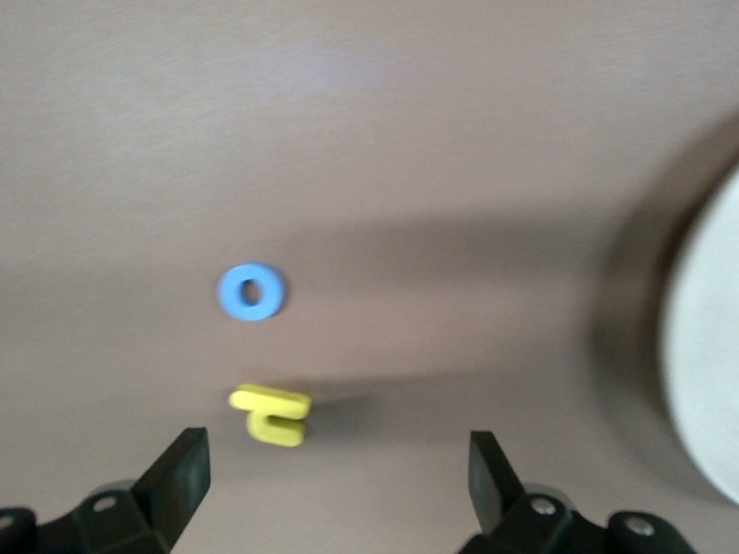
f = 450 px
Can you tell how far pixel [367, 159] is from the camera?
Answer:
18 cm
Are the camera and pixel [686, 379] separated by more than 30 cm? (yes/no)
Answer:
no
What is the true 3D distance from pixel [595, 234] to pixel [98, 210]?
Answer:
21 cm
What depth would a depth sensor at the camera report for pixel [415, 257]?
Answer:
19 cm
From where this photo was taken, how far away is pixel [98, 210]?
Answer:
18 cm
Pixel [401, 176] — depth?
Answer:
18 cm
Distance of pixel [199, 105] from the lens?
Answer:
18 cm
